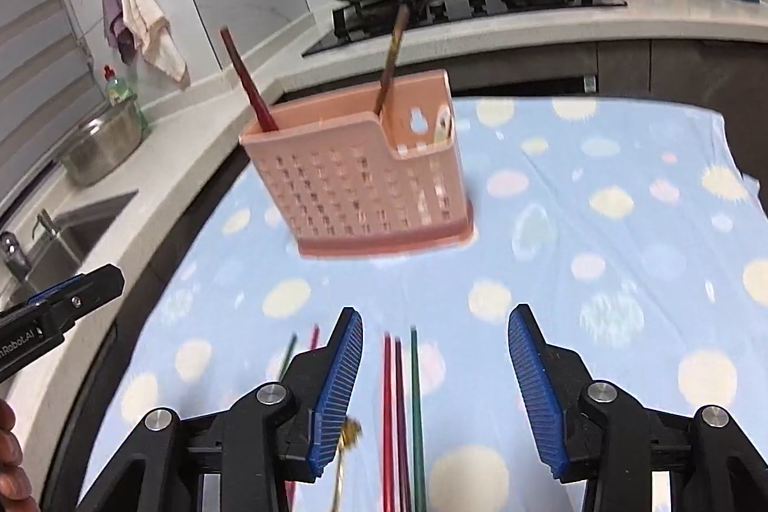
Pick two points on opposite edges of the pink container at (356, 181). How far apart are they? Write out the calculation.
Physical size ≈ 15.9 cm
Opposite edges: (339, 90), (372, 254)
Size in pixels = √((372 − 339)² + (254 − 90)²) = 167 px
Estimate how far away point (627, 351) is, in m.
0.251
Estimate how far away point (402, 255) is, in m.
0.375
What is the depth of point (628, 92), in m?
0.743
